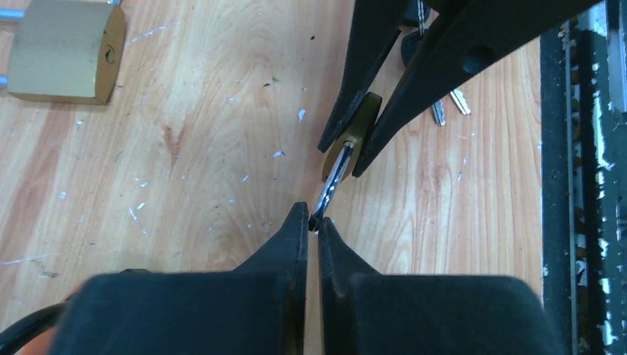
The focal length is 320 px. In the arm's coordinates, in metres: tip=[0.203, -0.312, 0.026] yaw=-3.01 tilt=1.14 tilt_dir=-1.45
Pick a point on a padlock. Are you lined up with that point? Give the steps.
Padlock: at (68, 41)
Spot straight below the gripper: (317, 220)
Gap right in the picture ≈ -0.129 m
Gap up in the picture ≈ 0.089 m
Picture right, in the arm's axes = (cos(yaw), sin(yaw)) = (cos(-3.01), sin(-3.01)) = (-0.991, -0.131)
Picture up, in the arm's axes = (-sin(yaw), cos(yaw)) = (0.131, -0.991)
Move = gap right × picture right + gap up × picture up = -0.129 × (-0.991, -0.131) + 0.089 × (0.131, -0.991) = (0.139, -0.071) m
Target = tip + move = (0.203, -0.312) + (0.139, -0.071) = (0.342, -0.383) m
Distance to move = √(0.139² + (-0.071)²) = 0.156 m
Lined up (within 0.02 m)? 0.156 ≥ 0.02, so no
